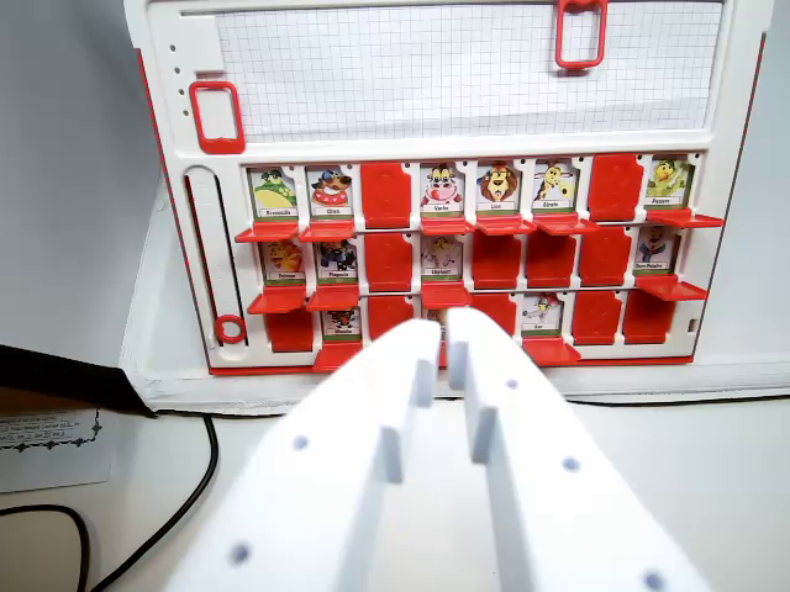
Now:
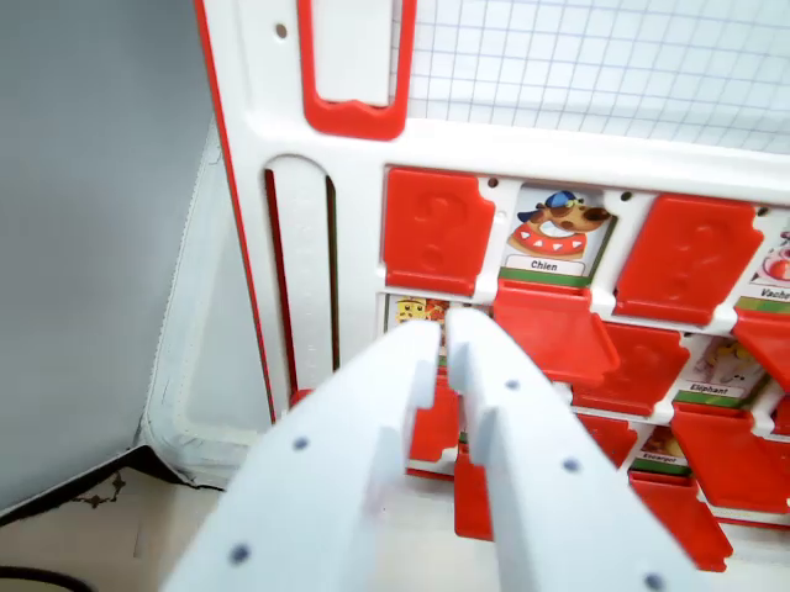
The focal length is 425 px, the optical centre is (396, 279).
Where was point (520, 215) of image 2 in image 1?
[312, 185]
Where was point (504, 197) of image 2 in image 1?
[297, 175]
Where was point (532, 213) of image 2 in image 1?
[318, 184]
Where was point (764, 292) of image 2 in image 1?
[436, 208]
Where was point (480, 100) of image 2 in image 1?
[275, 132]
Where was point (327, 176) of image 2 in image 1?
[215, 175]
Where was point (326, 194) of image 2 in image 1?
[215, 184]
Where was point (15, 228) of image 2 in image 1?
[49, 226]
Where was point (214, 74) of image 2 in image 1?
[158, 133]
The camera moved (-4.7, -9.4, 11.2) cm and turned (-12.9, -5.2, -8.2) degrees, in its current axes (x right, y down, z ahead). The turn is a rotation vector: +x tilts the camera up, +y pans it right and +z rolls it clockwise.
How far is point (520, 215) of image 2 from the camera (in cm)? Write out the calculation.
Same point in image 1: (312, 185)
Lens distortion: small
With the camera's turn undone = (312, 185) rotated by (12.9, 5.2, 8.2) degrees = (369, 70)
Parallax in x = 369 - 520 = -151 px
Pixels from centre = 369 - 396 = -27 px
Depth = (focal length * move right - pixels from centre * move ahead) / parallax = (425 * (-4.7) - (-27) * 11.2) / (-151) = (-1997.5 - (-302.4)) / (-151) = -1695.1 / (-151) = 11.2 cm
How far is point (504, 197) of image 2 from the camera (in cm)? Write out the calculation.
Same point in image 1: (297, 175)
Lens distortion: small
With the camera's turn undone = (297, 175) rotated by (12.9, 5.2, 8.2) degrees = (354, 57)
Parallax in x = 354 - 504 = -150 px
Pixels from centre = 354 - 396 = -42 px
Depth = (focal length * move right - pixels from centre * move ahead) / parallax = (425 * (-4.7) - (-42) * 11.2) / (-150) = (-1997.5 - (-470.4)) / (-150) = -1527.1 / (-150) = 10.2 cm
